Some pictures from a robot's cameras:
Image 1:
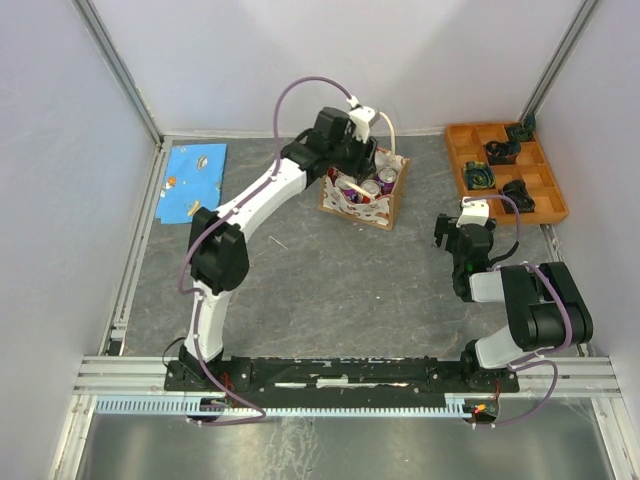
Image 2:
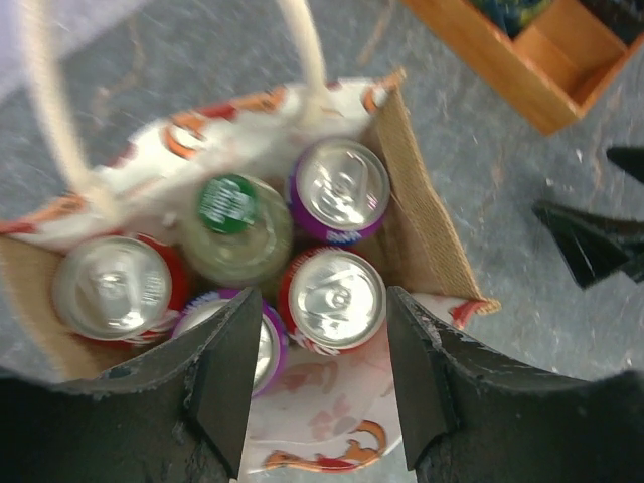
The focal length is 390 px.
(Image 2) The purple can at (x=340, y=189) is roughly 0.059 m across.
